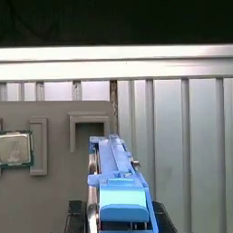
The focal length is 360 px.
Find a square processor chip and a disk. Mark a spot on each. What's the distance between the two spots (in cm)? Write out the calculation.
Square processor chip: pixel (14, 150), depth ≈ 36.5 cm
Disk: pixel (120, 204), depth ≈ 12.8 cm
Gap across the image ≈ 9.5 cm
Depth gap = 36.5 - 12.8 = 23.7 cm
Distance = √(gap across the image² + depth gap²) = √(9.5² + 23.7²) = 25.5 cm
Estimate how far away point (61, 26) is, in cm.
122.1
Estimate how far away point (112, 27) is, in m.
1.234
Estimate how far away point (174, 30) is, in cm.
125.1
